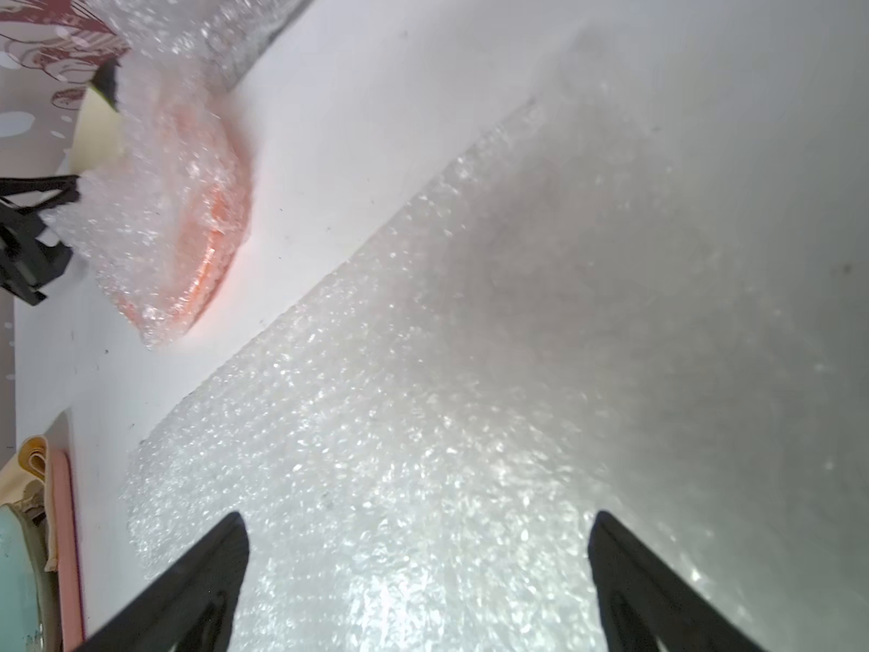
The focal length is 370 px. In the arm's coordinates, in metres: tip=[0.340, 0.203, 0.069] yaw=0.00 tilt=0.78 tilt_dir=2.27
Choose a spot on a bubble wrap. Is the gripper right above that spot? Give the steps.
Bubble wrap: at (539, 363)
Going straight down, the gripper lands at: (498, 476)
Offset right in the picture ≈ 0.017 m
Offset up in the picture ≈ 0.041 m
Picture right, in the arm's axes = (cos(yaw), sin(yaw)) = (cos(0.00), sin(0.00)) = (1.000, 0.000)
Picture up, in the arm's axes = (-sin(yaw), cos(yaw)) = (0.000, 1.000)
Move = offset right × picture right + offset up × picture up = 0.017 × (1.000, 0.000) + 0.041 × (0.000, 1.000) = (0.017, 0.041) m
Goal = tip + move = (0.340, 0.203) + (0.017, 0.041) = (0.357, 0.244) m
Length of the move = √(0.017² + 0.041²) = 0.044 m
Lined up (within 0.02 m)? 0.044 ≥ 0.02, so no
